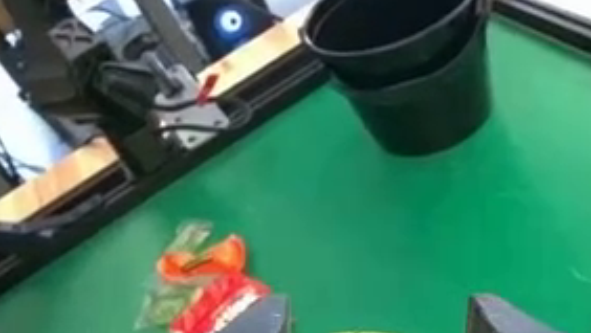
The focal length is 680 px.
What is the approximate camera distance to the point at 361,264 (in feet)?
1.65

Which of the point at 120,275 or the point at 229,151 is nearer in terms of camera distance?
the point at 120,275

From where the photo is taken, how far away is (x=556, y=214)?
46.2cm

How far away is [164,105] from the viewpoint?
733mm

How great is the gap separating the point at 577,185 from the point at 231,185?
1.037 feet

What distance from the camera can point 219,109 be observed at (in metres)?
0.74

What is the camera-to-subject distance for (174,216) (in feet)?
2.14

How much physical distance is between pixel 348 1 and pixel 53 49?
0.26 meters

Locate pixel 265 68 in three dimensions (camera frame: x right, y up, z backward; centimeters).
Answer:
(-3.3, 10.7, -76.7)

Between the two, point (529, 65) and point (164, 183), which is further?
point (164, 183)

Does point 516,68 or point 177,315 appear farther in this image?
point 516,68

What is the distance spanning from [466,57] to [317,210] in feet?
0.56

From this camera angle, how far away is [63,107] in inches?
24.93

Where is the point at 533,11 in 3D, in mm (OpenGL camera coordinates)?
(223, 144, -640)

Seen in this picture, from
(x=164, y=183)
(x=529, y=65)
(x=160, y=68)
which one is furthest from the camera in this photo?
(x=160, y=68)

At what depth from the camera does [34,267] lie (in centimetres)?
68.1

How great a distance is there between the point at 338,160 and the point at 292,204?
5.9cm

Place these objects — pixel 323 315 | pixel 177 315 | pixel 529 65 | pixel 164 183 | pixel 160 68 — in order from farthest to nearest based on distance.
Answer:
pixel 160 68 > pixel 164 183 > pixel 529 65 > pixel 177 315 > pixel 323 315

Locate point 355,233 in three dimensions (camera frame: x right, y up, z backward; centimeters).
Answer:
(4.7, -5.3, -53.1)

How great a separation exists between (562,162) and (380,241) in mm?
147

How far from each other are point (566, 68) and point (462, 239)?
0.20m

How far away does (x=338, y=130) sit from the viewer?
0.65m

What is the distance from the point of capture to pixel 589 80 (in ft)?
1.81
